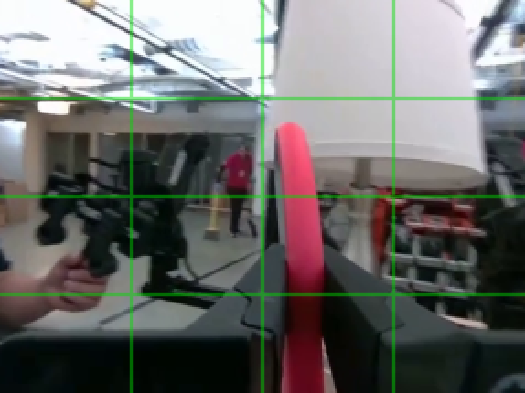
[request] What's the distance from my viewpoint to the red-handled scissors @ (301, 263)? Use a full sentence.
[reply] The red-handled scissors @ (301, 263) are at a depth of 9 cm.
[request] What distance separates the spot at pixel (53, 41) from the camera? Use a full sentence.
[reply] The spot at pixel (53, 41) has a depth from the camera of 435 cm.
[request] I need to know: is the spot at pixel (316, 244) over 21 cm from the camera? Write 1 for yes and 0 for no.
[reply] 0
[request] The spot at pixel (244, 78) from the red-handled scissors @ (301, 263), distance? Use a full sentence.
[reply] Measured in 3D, the distance from the spot at pixel (244, 78) to the red-handled scissors @ (301, 263) is 493 cm.
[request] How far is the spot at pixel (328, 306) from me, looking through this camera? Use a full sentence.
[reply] The distance from the camera to the spot at pixel (328, 306) is 8 cm.
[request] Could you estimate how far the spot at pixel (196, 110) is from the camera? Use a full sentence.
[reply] The camera is separated from the spot at pixel (196, 110) by 523 cm.
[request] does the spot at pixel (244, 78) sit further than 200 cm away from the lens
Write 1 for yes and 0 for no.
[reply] 1
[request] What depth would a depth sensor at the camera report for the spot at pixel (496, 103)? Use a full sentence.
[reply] The distance from the camera to the spot at pixel (496, 103) comes out to 407 cm.
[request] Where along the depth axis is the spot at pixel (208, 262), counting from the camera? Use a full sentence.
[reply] The spot at pixel (208, 262) lies at roughly 359 cm from the camera.
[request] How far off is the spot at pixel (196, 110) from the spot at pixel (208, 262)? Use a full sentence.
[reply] The Euclidean distance from the spot at pixel (208, 262) to the spot at pixel (196, 110) measures 257 cm.
